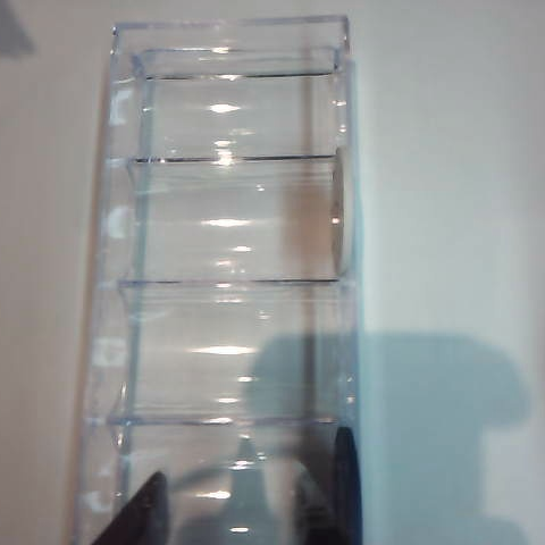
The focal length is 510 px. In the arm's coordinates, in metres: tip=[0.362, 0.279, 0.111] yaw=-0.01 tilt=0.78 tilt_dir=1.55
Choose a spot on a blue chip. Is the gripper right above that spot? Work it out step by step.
Blue chip: pixel (344, 489)
Where the gripper would land: (251, 440)
Error right in the picture ≈ 0.026 m
Error up in the picture ≈ -0.011 m
Picture right, in the arm's axes = (cos(yaw), sin(yaw)) = (cos(-0.01), sin(-0.01)) = (1.000, -0.010)
Picture up, in the arm's axes = (-sin(yaw), cos(yaw)) = (0.010, 1.000)
Move = error right × picture right + error up × picture up = 0.026 × (1.000, -0.010) + (-0.011) × (0.010, 1.000) = (0.026, -0.011) m
Goal = tip + move = (0.362, 0.279) + (0.026, -0.011) = (0.388, 0.268) m
Distance to move = √(0.026² + (-0.011)²) = 0.028 m
Lined up (within 0.02 m)? 0.028 ≥ 0.02, so no
